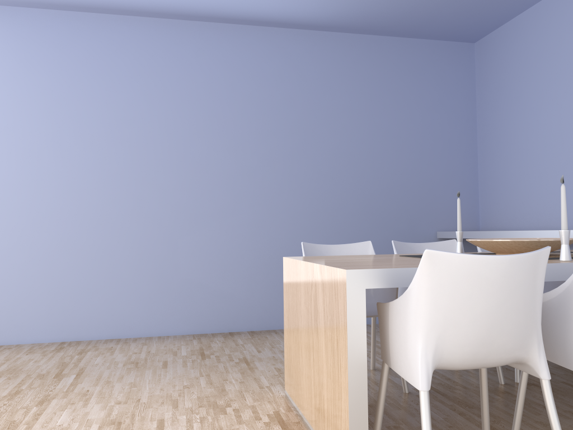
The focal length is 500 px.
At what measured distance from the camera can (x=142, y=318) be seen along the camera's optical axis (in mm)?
4117

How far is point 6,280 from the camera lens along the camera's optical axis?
3902 mm

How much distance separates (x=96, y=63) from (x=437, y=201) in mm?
3285

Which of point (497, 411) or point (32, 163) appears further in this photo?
point (32, 163)

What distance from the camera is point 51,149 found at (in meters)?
4.01

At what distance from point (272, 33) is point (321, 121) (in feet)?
2.96

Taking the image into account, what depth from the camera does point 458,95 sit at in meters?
4.85

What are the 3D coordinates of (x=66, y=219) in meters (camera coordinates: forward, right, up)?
(4.02, -1.78, -0.04)

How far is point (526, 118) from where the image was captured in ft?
13.8

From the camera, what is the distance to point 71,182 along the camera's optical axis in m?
4.04

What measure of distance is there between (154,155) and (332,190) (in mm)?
1592

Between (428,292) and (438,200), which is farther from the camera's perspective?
(438,200)

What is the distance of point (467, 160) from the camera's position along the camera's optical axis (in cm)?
484

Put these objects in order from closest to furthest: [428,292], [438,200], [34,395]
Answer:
1. [428,292]
2. [34,395]
3. [438,200]

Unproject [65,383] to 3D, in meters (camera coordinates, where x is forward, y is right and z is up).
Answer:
(2.85, -1.27, -0.97)

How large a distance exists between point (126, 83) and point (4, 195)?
132 centimetres

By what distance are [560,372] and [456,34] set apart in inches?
124

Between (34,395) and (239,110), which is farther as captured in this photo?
(239,110)

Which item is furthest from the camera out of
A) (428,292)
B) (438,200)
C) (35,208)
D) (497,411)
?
(438,200)

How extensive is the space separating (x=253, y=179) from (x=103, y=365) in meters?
1.94

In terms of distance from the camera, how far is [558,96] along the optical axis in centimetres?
384

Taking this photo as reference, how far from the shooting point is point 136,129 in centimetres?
417

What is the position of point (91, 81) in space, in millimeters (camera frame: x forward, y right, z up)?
(4102, -1612, 1103)
